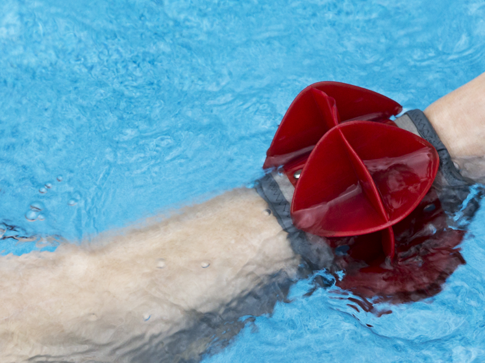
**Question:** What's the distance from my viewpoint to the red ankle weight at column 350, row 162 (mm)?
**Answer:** 751

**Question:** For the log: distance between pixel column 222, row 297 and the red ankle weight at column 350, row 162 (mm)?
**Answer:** 165

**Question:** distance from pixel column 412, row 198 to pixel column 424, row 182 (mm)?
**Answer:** 18

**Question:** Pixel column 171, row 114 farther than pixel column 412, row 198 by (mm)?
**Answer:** 372

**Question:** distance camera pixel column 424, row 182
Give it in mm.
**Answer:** 738

